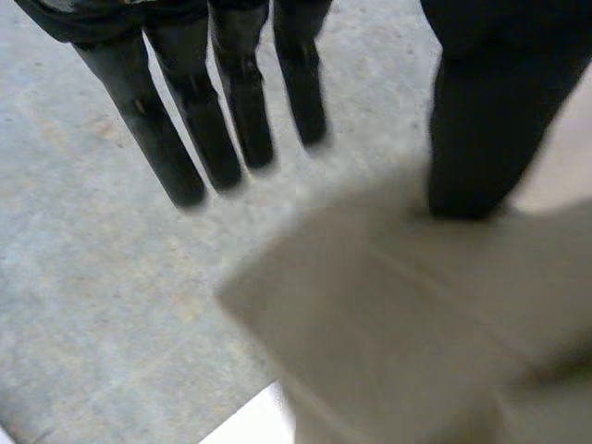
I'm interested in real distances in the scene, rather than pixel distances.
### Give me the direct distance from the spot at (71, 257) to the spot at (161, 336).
Approx. 6 inches

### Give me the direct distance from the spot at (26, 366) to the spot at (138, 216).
Approx. 9 inches

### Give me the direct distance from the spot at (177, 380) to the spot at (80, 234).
Approx. 9 inches

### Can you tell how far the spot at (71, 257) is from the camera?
Approx. 18 inches

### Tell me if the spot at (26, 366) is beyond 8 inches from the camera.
Yes

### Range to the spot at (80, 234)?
Approx. 19 inches

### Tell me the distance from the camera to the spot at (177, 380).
Approx. 19 inches

